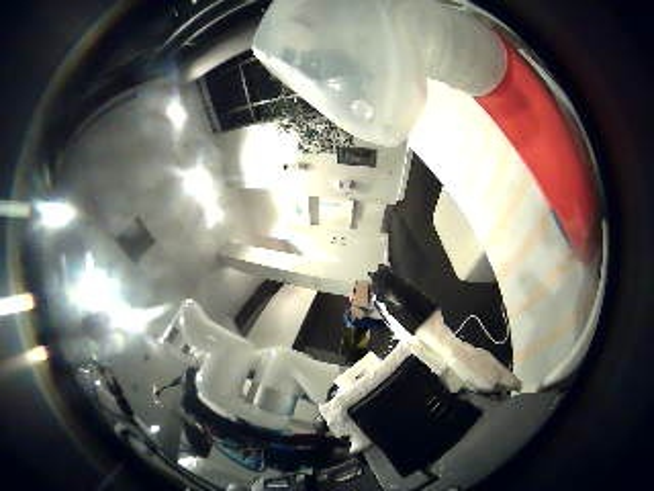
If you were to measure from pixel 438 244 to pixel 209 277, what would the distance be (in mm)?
4240

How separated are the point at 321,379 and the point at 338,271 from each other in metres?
2.654

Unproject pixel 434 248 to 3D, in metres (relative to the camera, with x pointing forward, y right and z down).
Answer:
(1.391, 1.094, 0.073)

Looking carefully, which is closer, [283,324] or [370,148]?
[370,148]

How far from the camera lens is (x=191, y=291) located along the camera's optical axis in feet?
8.258

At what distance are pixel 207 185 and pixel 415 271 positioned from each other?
4.092 metres

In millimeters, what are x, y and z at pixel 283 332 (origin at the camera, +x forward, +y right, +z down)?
(3246, -1035, 2139)

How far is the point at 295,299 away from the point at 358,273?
208.3 cm

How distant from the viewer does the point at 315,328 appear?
3.550m

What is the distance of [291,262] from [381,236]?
2.065m

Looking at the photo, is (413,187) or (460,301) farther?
(413,187)

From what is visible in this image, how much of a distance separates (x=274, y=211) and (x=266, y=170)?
40.08 inches

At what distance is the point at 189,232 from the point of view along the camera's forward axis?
2447mm

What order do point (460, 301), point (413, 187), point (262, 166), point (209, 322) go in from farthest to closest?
point (262, 166) > point (413, 187) > point (460, 301) > point (209, 322)

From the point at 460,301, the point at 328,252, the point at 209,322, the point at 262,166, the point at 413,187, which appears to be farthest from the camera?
the point at 328,252

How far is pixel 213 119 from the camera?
2227mm

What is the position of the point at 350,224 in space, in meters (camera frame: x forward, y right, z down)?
(3.372, 0.512, -0.381)

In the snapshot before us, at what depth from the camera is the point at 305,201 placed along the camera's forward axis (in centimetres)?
327.9

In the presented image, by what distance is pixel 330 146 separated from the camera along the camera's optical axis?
1662 millimetres

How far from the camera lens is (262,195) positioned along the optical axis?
342.7 centimetres

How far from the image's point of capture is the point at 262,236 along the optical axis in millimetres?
4122

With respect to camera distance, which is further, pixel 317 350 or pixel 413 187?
pixel 317 350

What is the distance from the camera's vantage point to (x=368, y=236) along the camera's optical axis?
347.9 cm
